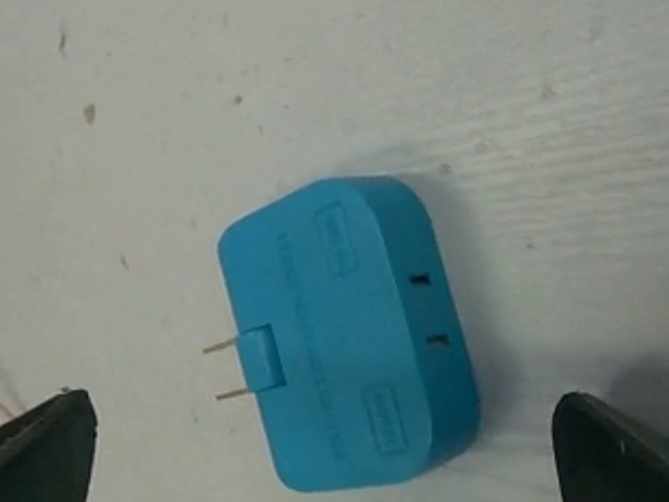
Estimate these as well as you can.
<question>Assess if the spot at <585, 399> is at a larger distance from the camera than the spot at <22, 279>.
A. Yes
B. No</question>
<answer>B. No</answer>
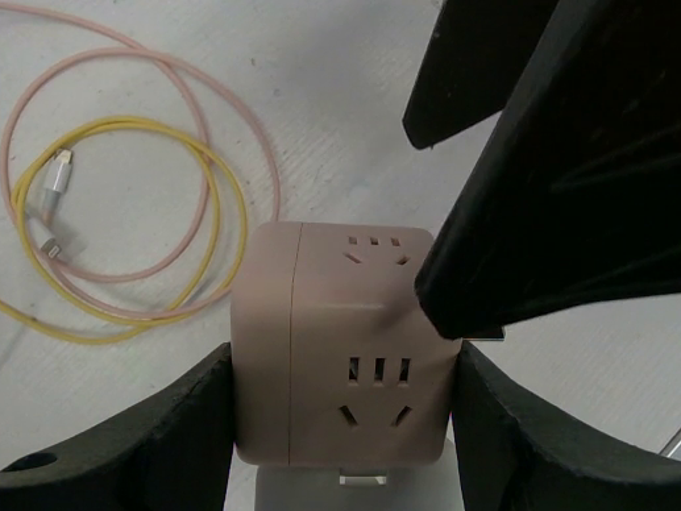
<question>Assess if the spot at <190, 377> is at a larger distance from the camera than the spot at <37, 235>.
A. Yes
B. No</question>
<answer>B. No</answer>
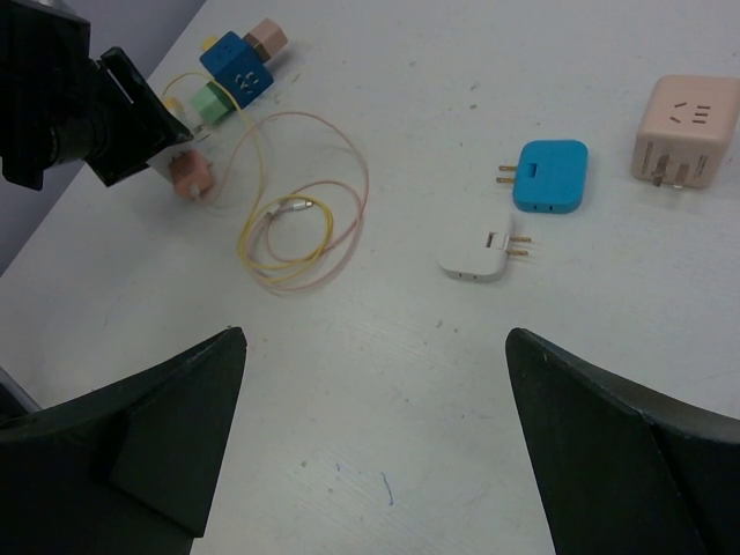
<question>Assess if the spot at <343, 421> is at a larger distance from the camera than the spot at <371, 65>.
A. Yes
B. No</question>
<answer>B. No</answer>
